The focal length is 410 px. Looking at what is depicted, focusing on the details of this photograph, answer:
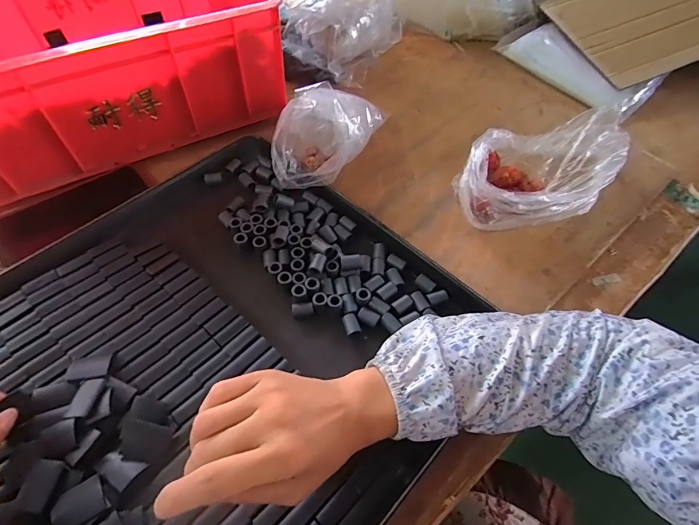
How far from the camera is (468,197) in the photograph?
1.485ft

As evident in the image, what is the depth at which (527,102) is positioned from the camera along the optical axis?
24.29 inches

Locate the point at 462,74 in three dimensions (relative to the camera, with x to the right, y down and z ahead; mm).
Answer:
(187, -309, 677)

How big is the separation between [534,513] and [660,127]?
1.901 ft

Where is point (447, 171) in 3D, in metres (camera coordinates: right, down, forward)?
(0.125, -0.115, 0.523)

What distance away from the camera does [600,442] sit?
1.033 ft

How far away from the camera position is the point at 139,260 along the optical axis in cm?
41.1

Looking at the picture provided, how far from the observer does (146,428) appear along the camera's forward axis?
32.0 cm

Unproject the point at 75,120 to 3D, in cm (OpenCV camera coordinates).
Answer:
(-29.4, -15.2, 43.9)

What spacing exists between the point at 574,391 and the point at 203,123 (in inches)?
19.26

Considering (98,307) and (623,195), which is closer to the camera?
(98,307)

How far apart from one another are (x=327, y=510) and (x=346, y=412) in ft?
0.266

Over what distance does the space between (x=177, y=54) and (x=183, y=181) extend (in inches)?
5.24

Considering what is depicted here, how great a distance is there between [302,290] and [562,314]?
9.01 inches

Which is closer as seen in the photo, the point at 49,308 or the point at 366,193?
the point at 49,308

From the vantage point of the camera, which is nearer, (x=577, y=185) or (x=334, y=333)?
(x=334, y=333)

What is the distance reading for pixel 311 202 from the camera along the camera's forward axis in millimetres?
468

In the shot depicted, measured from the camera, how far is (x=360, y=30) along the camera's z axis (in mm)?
566

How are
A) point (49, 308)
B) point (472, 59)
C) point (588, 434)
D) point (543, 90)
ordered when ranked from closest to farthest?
1. point (588, 434)
2. point (49, 308)
3. point (543, 90)
4. point (472, 59)

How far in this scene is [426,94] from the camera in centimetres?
60.9

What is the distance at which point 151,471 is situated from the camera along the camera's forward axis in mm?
307

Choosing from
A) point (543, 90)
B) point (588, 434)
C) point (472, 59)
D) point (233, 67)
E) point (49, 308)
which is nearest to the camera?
point (588, 434)

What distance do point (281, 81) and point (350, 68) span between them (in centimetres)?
13.3
